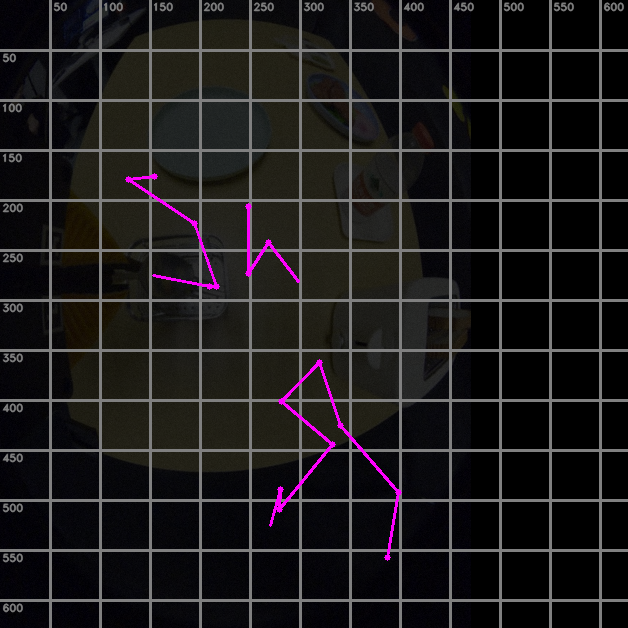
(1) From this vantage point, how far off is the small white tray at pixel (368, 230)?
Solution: approx. 0.312m
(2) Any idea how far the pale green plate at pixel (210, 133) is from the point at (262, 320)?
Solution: approx. 0.307m
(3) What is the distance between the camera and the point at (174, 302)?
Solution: approx. 0.295m
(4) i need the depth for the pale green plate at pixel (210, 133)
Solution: approx. 0.283m
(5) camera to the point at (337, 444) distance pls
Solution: approx. 0.331m
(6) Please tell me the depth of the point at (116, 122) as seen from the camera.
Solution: approx. 0.265m
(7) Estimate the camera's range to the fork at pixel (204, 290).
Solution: approx. 0.298m
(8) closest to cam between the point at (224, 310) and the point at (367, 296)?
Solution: the point at (367, 296)
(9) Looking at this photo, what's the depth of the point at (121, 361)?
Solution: approx. 0.293m
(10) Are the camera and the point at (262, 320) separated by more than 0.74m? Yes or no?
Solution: no
